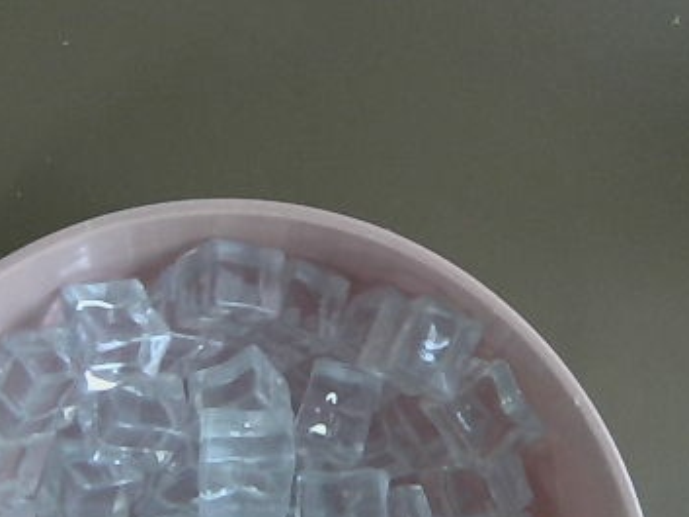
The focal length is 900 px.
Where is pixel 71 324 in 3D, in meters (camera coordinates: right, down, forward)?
(-0.070, 0.017, 0.239)

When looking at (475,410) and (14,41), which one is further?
(14,41)

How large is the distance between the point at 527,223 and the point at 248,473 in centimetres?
12.6

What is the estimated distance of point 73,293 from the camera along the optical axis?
0.772 ft

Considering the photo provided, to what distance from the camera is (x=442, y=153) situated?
0.999 feet

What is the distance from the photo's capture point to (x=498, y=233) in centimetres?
30.3

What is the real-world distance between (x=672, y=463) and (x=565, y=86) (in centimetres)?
13.3

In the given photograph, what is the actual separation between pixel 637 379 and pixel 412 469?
9.7 centimetres

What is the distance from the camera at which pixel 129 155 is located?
0.309 m

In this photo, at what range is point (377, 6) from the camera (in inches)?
12.06

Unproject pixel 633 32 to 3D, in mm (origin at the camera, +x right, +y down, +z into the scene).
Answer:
(99, -78, 303)

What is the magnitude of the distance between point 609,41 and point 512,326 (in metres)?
0.143

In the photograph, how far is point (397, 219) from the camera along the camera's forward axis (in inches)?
12.00

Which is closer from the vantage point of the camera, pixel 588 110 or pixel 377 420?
pixel 377 420

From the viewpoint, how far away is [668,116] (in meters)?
0.302

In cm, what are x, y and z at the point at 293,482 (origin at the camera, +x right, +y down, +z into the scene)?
(-1.4, 6.1, 24.7)

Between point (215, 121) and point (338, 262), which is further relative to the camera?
point (215, 121)

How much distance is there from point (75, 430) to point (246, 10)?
14.9 centimetres

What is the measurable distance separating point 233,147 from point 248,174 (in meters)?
0.011

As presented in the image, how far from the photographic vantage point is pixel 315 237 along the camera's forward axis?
217mm

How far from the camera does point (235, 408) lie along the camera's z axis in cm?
24.9
